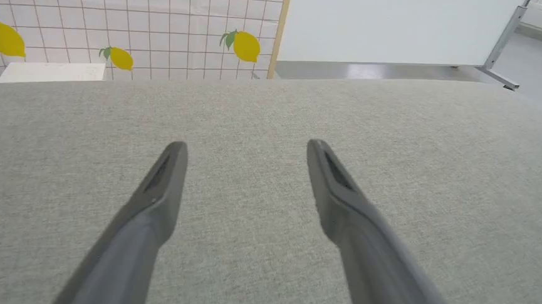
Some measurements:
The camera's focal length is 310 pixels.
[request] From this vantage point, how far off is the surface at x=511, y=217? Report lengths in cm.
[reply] Roughly 25.8 cm
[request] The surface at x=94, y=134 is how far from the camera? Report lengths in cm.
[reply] Roughly 22.8 cm
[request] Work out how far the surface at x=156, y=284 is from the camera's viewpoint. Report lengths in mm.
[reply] Roughly 155 mm
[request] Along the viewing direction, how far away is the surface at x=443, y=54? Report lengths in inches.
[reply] Roughly 54.5 in
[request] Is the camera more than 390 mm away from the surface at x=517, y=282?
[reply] No
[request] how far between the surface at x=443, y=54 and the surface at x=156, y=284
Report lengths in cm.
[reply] Roughly 155.4 cm
